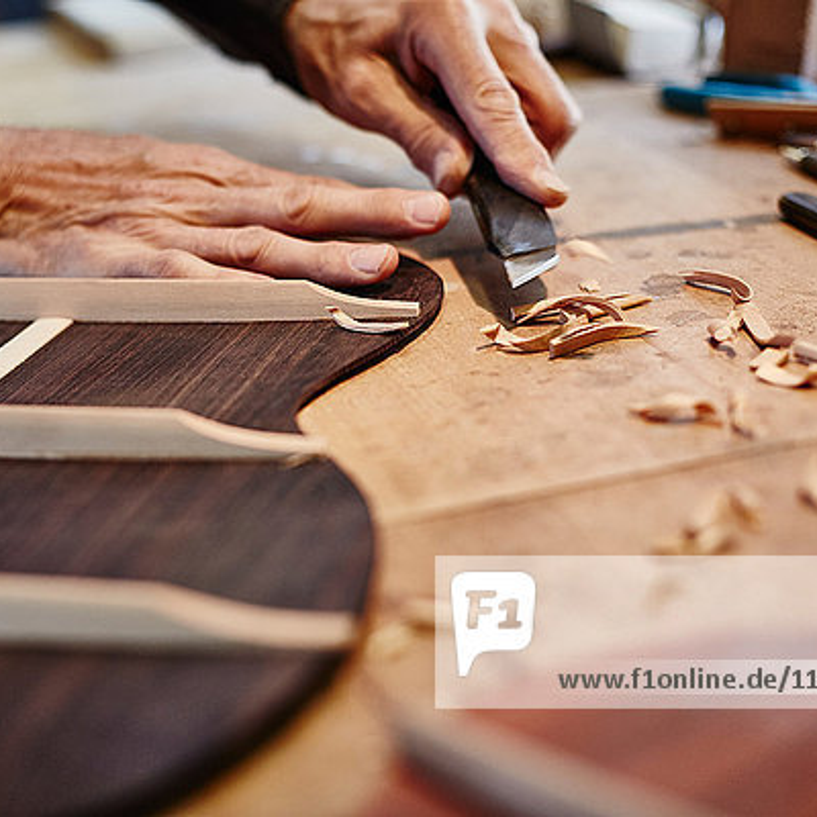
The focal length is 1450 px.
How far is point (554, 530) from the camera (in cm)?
44.5
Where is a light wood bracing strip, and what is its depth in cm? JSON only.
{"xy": [78, 301], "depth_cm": 57.1}
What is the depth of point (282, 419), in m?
0.494
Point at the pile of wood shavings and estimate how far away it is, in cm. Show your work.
Pixel: (568, 323)
Edges: (487, 338), (650, 301)
Apparent span = √((650 - 487)² + (338 - 301)²) = 167 px
Real span ≈ 6.3 cm
Distance = focal length × real span / apparent span = 1450 × 6.3 / 167 = 54.7 cm
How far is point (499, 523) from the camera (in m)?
0.448
